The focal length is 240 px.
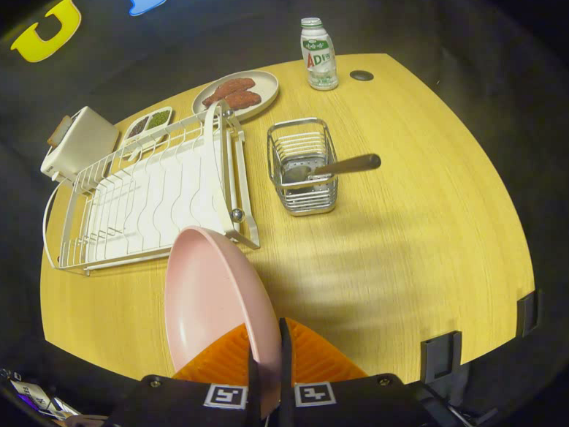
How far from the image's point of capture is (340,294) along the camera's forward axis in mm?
258

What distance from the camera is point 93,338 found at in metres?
0.290

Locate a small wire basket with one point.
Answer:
[304,167]

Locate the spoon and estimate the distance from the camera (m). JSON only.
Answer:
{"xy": [334, 167], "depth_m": 0.211}

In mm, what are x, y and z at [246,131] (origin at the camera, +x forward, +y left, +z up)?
(427, 70, 180)

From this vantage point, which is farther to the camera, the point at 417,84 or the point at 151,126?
the point at 151,126

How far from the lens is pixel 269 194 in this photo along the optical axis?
35.2cm

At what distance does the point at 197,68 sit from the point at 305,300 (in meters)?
0.697

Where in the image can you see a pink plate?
[209,298]

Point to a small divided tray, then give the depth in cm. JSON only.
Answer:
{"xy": [148, 124], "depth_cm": 51.3}

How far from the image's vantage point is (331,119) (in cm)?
40.2

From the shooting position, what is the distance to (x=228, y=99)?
0.463 metres

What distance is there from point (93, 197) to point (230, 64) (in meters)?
0.539

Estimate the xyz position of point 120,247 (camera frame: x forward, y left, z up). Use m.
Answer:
(0.361, 0.300, -0.067)

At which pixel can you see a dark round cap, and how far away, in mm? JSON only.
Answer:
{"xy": [360, 75], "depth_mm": 451}

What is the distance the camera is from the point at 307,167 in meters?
0.328

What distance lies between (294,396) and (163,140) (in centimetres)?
55.9

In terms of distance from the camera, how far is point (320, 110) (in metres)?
0.419

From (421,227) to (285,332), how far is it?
247 millimetres

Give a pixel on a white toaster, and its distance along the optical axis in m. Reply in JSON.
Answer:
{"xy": [78, 142], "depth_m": 0.388}

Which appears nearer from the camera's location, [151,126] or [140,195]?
[140,195]

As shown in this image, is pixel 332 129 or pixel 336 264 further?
pixel 332 129

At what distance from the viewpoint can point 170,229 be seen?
352 millimetres
